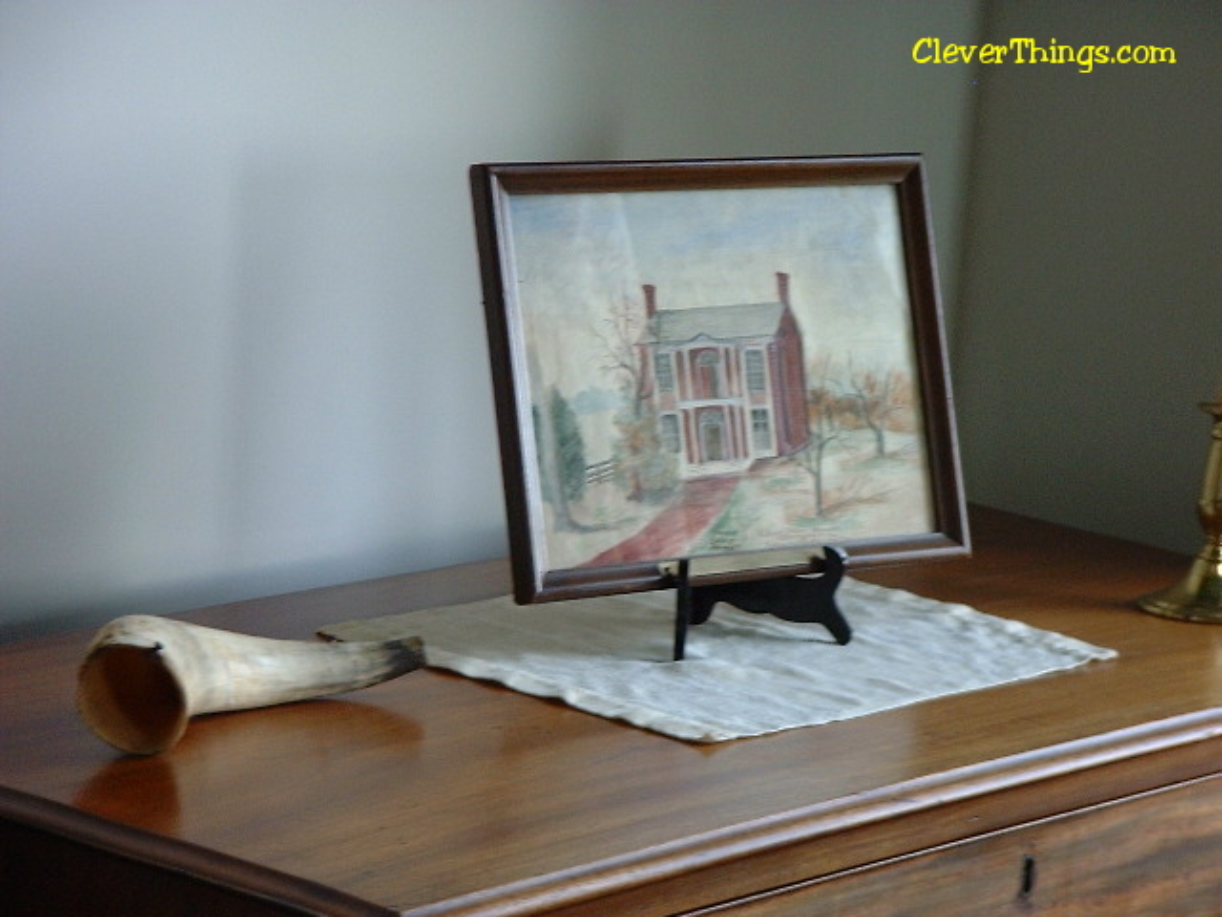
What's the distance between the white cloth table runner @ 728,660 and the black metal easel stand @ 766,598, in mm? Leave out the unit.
63
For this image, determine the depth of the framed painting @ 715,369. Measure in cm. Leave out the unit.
170.3
